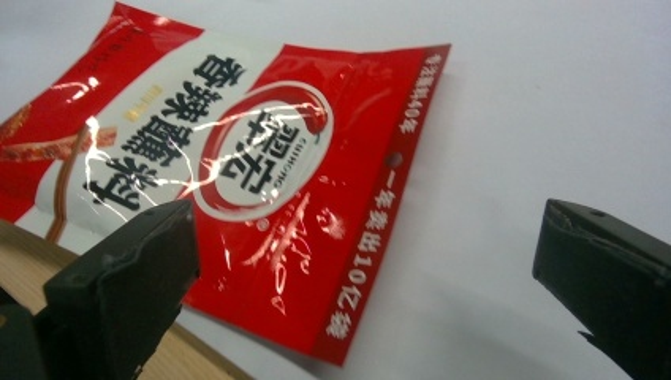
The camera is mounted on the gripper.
**Could you estimate how far point (222, 89) is from the camera in inches?**
I'd say 7.7 in.

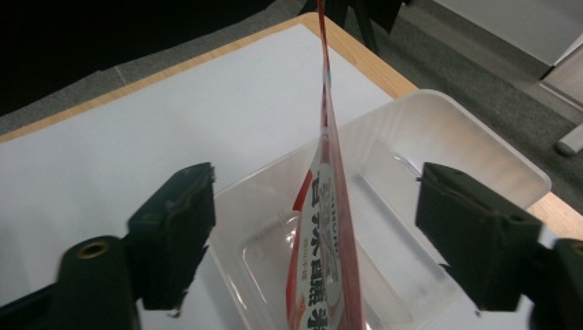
**Could you estimate how far point (294, 300) is from the camera in inches?**
I'd say 7.4 in.

